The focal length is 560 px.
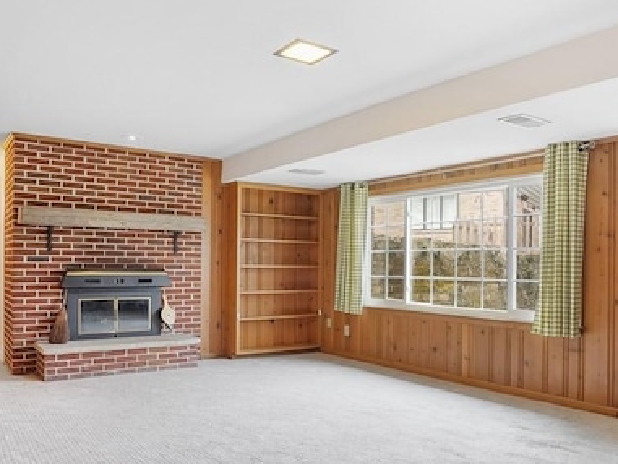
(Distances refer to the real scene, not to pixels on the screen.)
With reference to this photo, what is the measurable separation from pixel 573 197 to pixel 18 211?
5154mm

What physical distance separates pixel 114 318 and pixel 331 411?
288 centimetres

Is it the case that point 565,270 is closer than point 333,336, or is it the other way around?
point 565,270

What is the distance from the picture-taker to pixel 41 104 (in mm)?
4812

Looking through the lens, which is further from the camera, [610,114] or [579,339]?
[579,339]

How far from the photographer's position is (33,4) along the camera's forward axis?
9.85 ft

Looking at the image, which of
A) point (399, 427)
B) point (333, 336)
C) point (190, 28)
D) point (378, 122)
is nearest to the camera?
point (190, 28)

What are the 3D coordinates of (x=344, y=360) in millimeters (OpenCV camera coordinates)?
(441, 1583, 6798)

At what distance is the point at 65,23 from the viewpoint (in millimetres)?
3224

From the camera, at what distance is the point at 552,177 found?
465cm

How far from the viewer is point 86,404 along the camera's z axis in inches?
179

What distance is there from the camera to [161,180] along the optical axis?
6.69 m

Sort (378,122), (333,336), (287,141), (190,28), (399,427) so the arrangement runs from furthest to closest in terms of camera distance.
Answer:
(333,336) → (287,141) → (378,122) → (399,427) → (190,28)

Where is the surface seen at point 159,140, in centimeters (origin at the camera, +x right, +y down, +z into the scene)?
(-155, -95, 608)

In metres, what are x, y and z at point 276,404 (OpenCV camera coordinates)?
(-0.26, 1.41, 4.54)

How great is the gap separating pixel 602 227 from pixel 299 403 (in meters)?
2.84

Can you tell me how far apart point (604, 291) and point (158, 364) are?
14.5 ft

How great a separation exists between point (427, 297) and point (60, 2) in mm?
4473

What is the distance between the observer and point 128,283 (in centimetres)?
614

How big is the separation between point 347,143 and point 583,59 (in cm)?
216

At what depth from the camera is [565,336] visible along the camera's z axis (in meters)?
4.46

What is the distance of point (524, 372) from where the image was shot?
489 centimetres

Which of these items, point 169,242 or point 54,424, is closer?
point 54,424
